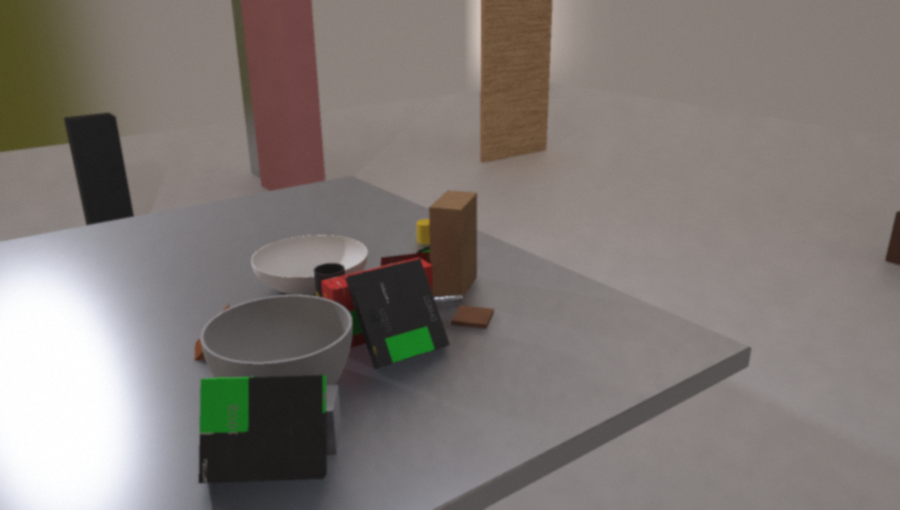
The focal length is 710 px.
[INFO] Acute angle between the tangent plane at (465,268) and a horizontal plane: 90 degrees
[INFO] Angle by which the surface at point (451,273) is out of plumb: 0 degrees
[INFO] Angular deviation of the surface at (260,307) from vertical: 4 degrees
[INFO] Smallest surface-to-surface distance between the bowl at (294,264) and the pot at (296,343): 0.113 m
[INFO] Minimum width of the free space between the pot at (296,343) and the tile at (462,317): 0.165 m
